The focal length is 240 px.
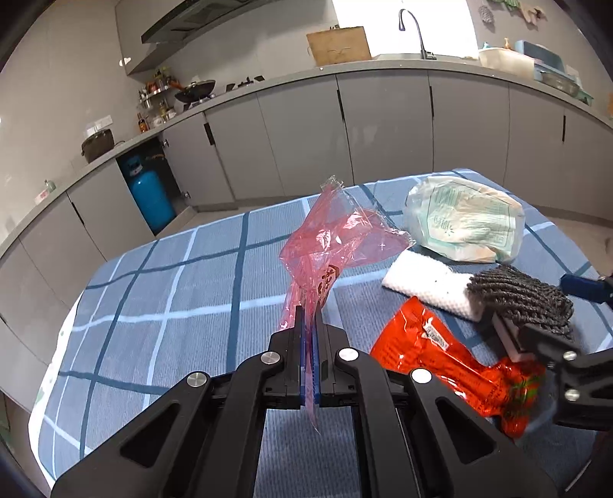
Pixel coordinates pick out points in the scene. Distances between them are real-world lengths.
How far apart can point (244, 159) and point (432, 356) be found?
4.566ft

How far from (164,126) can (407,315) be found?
1.774m

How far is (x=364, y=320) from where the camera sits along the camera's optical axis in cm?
20.2

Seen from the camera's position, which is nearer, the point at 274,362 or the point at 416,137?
the point at 274,362

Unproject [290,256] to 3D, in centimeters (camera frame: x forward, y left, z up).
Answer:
(13.1, 0.7, -0.3)

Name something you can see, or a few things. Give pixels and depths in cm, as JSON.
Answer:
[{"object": "thin pink plastic bag", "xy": [330, 245], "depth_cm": 13.0}]

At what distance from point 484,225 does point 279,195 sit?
1.284 meters

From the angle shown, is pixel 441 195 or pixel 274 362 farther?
pixel 441 195

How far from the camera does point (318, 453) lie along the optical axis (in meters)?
0.121

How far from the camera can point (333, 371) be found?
0.072m

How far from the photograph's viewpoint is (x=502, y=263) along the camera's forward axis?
8.00 inches

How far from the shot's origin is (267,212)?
0.395 meters

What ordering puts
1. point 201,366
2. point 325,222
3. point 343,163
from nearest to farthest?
point 325,222 → point 201,366 → point 343,163

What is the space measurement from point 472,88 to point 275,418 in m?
1.252

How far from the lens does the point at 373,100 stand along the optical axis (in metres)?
0.878

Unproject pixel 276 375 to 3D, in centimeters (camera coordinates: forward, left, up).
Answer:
(7.3, 0.9, -4.2)

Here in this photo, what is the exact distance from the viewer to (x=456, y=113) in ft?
2.525

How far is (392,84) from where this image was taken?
0.796 m
